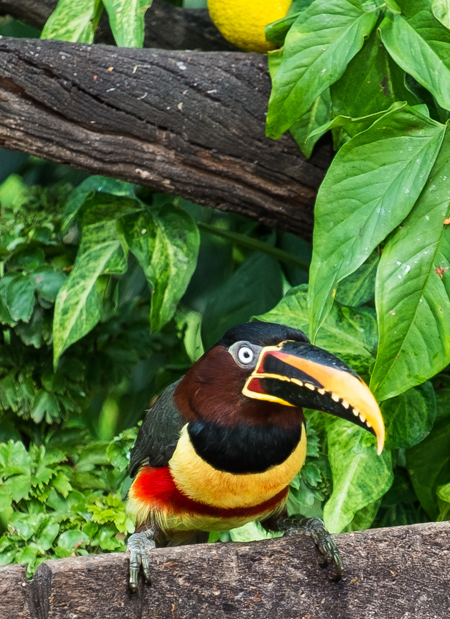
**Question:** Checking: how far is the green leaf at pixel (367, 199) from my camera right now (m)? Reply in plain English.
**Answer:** Its depth is about 0.618 metres.

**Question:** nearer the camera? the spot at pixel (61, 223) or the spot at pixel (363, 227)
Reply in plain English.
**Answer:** Going with the spot at pixel (363, 227).

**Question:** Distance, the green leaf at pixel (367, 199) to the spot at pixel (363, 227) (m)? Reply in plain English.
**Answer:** Estimated: 0.017 metres.

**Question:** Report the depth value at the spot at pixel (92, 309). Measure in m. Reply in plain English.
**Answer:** The spot at pixel (92, 309) sits about 0.731 metres away.

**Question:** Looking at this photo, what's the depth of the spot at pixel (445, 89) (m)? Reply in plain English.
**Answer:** The depth is 0.612 metres.

